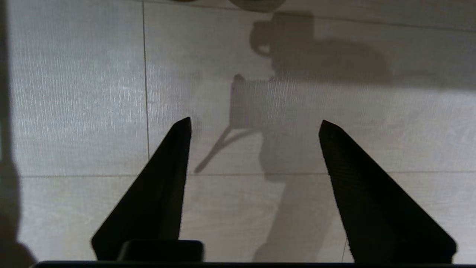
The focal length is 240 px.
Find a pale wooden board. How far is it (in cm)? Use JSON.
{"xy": [379, 78], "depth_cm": 29.5}
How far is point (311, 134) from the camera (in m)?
0.303
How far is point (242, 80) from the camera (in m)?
0.273
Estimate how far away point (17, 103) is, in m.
0.248
